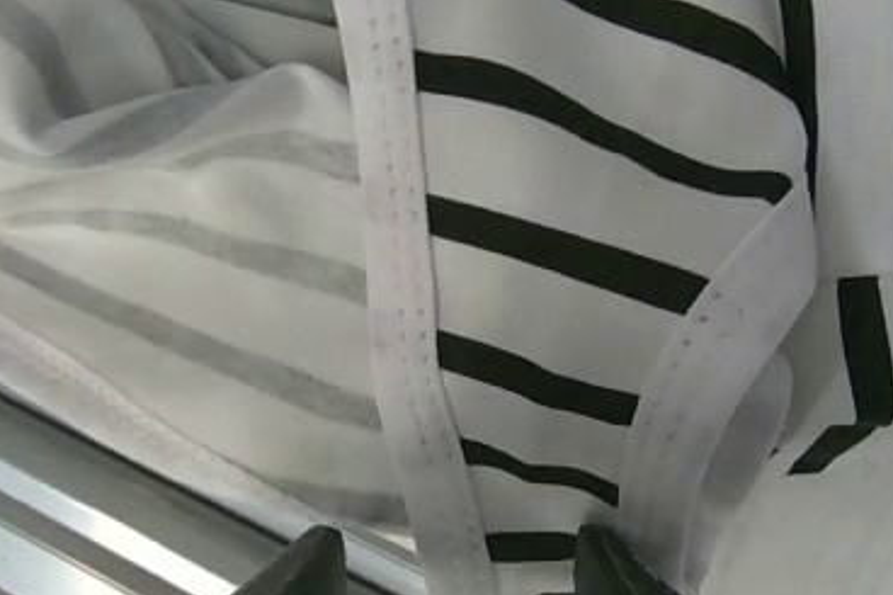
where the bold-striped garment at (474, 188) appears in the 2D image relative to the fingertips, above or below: above
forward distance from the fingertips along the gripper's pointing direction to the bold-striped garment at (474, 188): 2.2 cm
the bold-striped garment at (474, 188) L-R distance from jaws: 0.3 cm to the right
